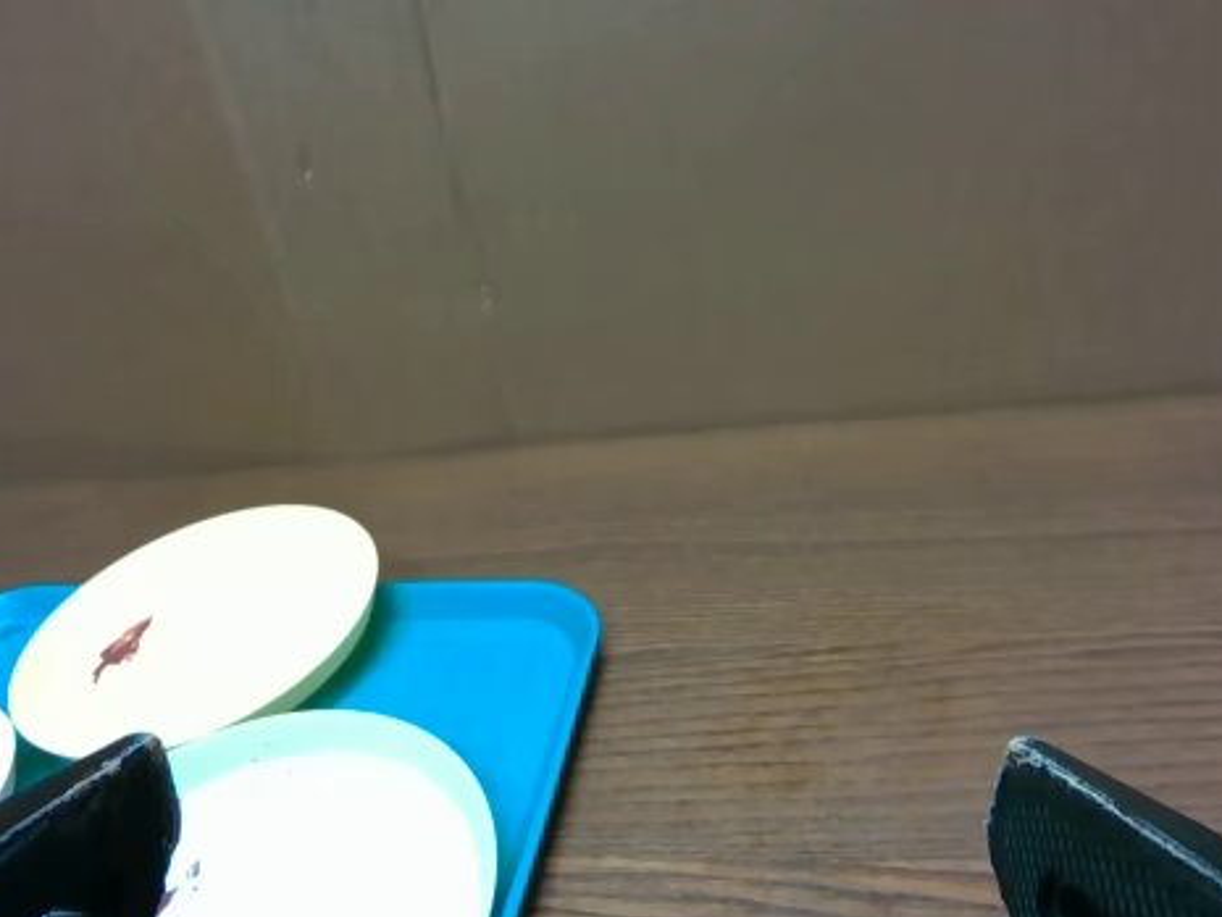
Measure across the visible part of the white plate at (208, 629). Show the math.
True size ~ 18.3 cm
Edges: (9, 692), (376, 572)
Size in pixels = sqrt((376 - 9)**2 + (692 - 572)**2) = 386 px
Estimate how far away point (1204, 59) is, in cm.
46.2
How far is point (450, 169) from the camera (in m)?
0.561
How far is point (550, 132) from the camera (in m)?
0.540
